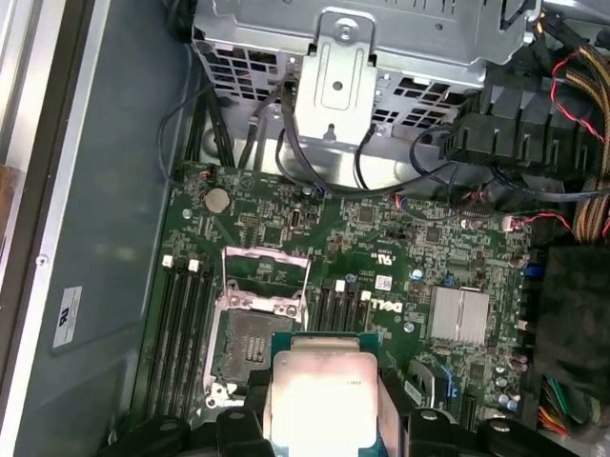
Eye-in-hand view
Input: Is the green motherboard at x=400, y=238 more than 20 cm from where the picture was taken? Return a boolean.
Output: True
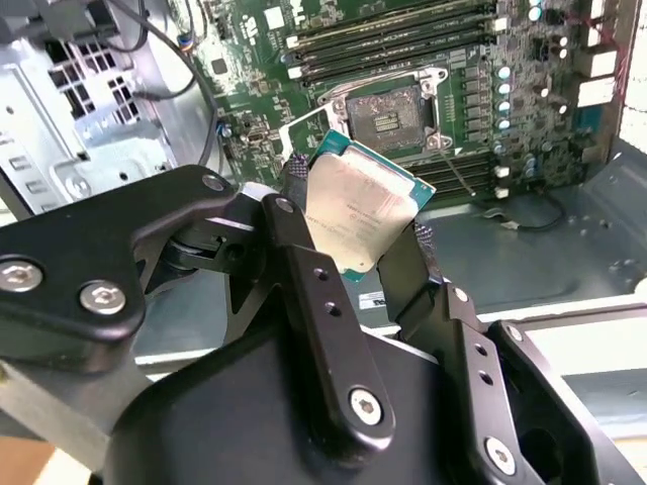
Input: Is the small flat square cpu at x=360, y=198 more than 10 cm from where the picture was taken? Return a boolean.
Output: True
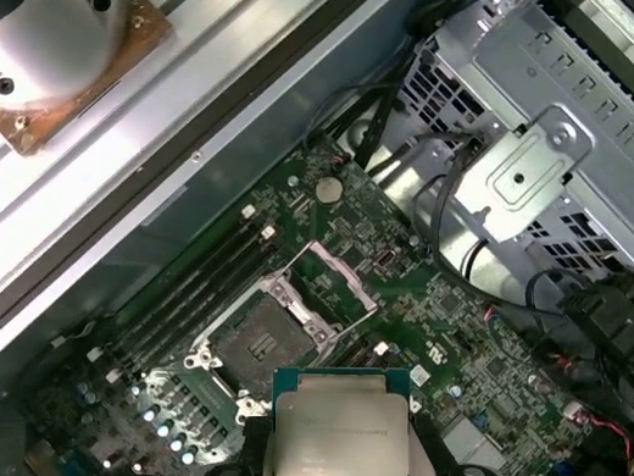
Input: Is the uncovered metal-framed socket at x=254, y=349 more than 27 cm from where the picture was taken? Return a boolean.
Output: True
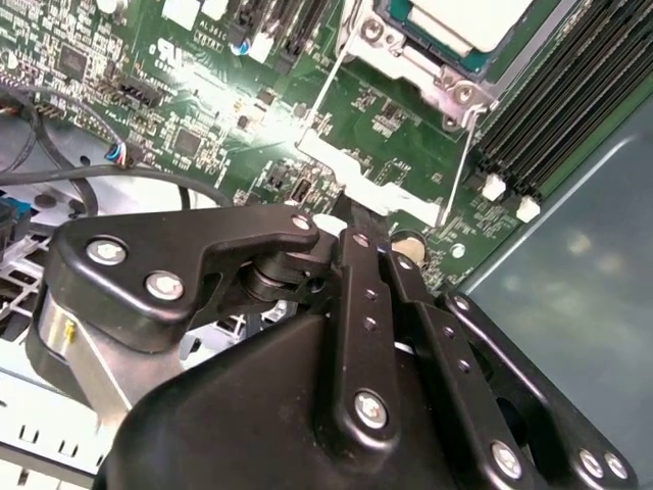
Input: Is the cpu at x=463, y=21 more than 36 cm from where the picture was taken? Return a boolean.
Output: False
